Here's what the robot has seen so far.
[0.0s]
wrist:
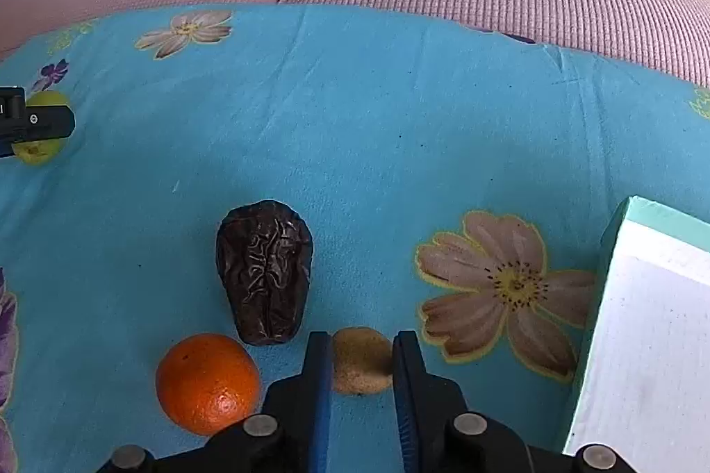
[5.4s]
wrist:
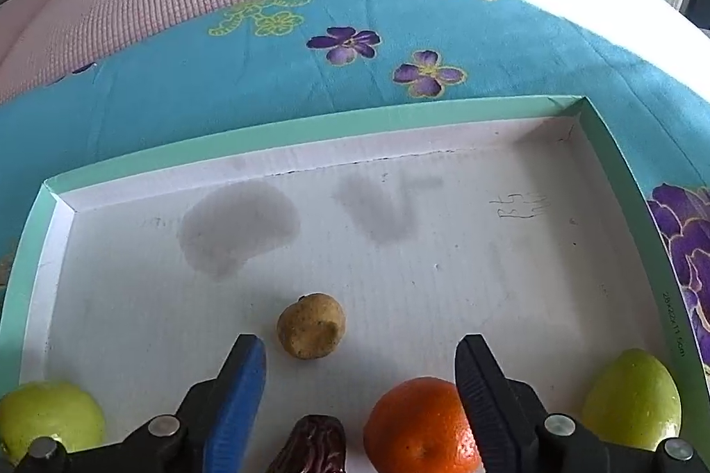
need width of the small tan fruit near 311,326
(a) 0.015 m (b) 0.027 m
b
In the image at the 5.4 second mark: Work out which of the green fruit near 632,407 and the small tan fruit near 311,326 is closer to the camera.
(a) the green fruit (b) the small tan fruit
a
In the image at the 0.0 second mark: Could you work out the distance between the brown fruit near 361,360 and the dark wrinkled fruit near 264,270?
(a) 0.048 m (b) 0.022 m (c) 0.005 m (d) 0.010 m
a
